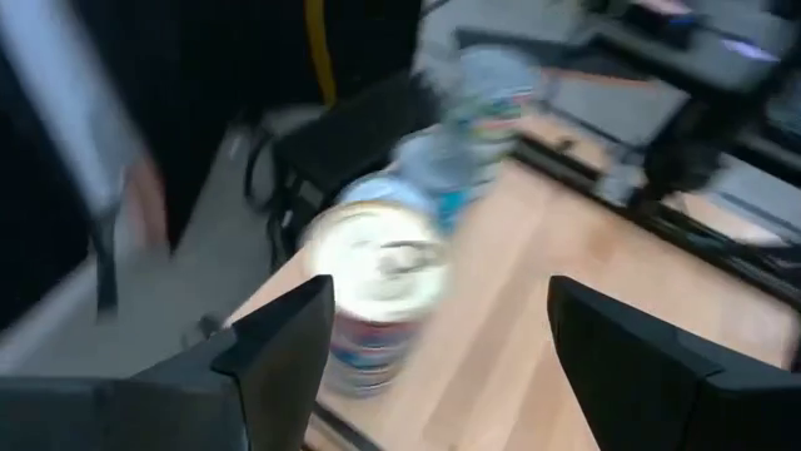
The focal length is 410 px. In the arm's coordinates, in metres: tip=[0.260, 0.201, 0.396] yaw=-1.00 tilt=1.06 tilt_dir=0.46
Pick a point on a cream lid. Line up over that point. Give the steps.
Cream lid: pixel (374, 271)
Spot straight below the gripper: below the image
Error right in the image ≈ -0.001 m
Error up in the image ≈ 0.121 m
Image right, in the arm's axes = (cos(yaw), sin(yaw)) = (cos(-1.00), sin(-1.00)) = (0.540, -0.841)
Image up, in the arm's axes = (-sin(yaw), cos(yaw)) = (0.841, 0.540)
Move = error right × image right + error up × image up = -0.001 × (0.540, -0.841) + 0.121 × (0.841, 0.540) = (0.101, 0.066) m
Target = tip + move = (0.260, 0.201) + (0.101, 0.066) = (0.361, 0.267) m
Distance to move = √(0.101² + 0.066²) = 0.121 m
Lined up already (within 0.02 m)? 0.121 ≥ 0.02, so no
